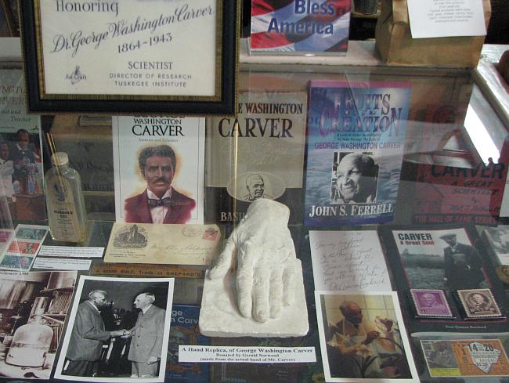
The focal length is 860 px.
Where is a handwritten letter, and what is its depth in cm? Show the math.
Pixel: (348, 261)
Edge pixels: (311, 249), (388, 274)
Size in the image = √((388 - 311)² + (274 - 249)²) = 81 px
True size ≈ 11.4 cm
Depth = focal length × true size / size in the image = 860 × 11.4 / 81 = 121.0 cm
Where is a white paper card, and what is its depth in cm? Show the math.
Pixel: (244, 354)
Edge pixels: (178, 354), (315, 355)
Size in the image = √((315 - 178)² + (355 - 354)²) = 137 px
True size ≈ 17.2 cm
Depth = focal length × true size / size in the image = 860 × 17.2 / 137 = 108.0 cm
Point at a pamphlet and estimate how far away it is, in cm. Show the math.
Pixel: (354, 151)
Edge pixels: (341, 223), (366, 82)
Size in the image = √((366 - 341)² + (223 - 82)²) = 143 px
True size ≈ 21.5 cm
Depth = focal length × true size / size in the image = 860 × 21.5 / 143 = 129.3 cm
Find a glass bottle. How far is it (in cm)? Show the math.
Pixel: (65, 201)
Edge pixels: (58, 152), (70, 241)
Size in the image = √((70 - 58)² + (241 - 152)²) = 90 px
True size ≈ 13.0 cm
Depth = focal length × true size / size in the image = 860 × 13.0 / 90 = 124.2 cm
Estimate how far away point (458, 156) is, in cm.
130.6
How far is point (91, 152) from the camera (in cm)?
127.5
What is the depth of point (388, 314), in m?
1.138
